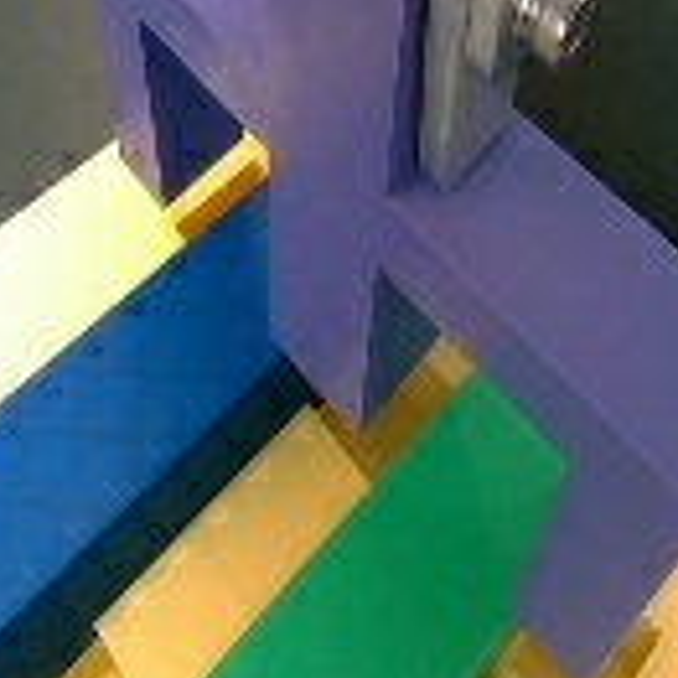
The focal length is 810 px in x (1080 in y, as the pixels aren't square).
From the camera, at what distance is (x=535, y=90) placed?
0.324 m

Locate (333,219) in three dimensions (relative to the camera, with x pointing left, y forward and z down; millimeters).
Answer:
(1, 154, -17)

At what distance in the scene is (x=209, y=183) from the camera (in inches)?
10.35

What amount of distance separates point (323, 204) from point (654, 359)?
0.062 m

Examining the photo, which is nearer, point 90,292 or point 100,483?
point 100,483

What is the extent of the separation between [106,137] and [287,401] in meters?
0.163

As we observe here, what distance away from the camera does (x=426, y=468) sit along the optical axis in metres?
0.192

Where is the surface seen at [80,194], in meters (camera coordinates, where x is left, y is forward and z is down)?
(0.082, 0.255, -0.035)

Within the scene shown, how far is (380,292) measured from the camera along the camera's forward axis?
0.160m

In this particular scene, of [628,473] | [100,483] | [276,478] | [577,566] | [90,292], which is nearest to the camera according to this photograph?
[628,473]

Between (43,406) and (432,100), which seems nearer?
(432,100)

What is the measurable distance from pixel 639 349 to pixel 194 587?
0.396 ft

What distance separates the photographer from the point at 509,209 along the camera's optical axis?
0.459ft

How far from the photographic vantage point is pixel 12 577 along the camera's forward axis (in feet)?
0.582

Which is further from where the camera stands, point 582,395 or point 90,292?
point 90,292

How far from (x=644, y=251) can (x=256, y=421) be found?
108 mm

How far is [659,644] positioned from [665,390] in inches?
3.84

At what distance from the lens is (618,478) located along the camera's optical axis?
0.129m

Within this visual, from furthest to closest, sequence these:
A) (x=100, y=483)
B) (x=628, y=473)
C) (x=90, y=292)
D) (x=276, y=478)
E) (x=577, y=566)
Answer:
(x=90, y=292)
(x=276, y=478)
(x=100, y=483)
(x=577, y=566)
(x=628, y=473)

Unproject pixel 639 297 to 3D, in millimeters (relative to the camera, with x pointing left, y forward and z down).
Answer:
(-50, 134, -5)

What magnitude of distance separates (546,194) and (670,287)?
2.4 cm

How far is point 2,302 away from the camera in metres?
0.237

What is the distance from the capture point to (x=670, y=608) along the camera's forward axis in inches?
8.27
